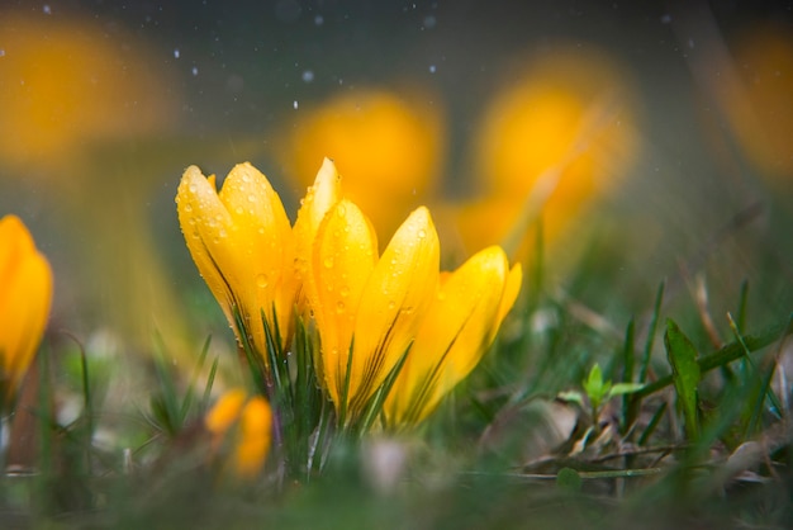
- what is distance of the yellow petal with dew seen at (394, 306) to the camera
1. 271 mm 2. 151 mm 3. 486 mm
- 1
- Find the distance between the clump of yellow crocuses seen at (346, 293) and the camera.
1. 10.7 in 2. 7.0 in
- 1
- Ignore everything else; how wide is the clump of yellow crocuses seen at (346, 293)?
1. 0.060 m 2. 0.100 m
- 1
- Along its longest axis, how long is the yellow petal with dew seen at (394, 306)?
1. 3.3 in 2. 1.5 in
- 2
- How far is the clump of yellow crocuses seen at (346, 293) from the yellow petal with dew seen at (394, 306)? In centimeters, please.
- 0.9 cm.
